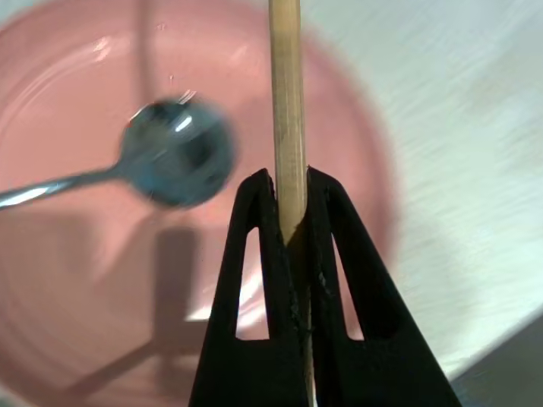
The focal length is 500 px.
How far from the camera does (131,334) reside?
0.665ft

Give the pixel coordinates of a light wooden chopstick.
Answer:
(285,62)

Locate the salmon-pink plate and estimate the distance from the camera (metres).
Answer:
[23, 298], 0.193 metres

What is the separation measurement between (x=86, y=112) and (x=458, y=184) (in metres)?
0.186

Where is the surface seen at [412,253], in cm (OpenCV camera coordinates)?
(6.8, 2.4, 24.3)

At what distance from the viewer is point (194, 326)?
21.0 centimetres

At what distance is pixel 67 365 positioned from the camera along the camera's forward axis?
0.622 ft

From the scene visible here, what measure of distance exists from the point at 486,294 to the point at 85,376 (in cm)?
18.9

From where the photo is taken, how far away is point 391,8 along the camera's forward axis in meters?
0.276

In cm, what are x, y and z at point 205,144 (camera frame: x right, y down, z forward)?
(-3.2, -2.8, 22.9)

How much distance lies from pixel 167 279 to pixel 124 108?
80 mm

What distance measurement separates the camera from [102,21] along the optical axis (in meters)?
0.219

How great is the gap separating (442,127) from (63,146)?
0.189 m

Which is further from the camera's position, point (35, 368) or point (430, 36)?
point (430, 36)

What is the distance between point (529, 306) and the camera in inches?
9.82

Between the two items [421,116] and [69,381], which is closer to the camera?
[69,381]

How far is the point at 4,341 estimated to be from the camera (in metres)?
0.182

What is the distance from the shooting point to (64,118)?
0.708 ft
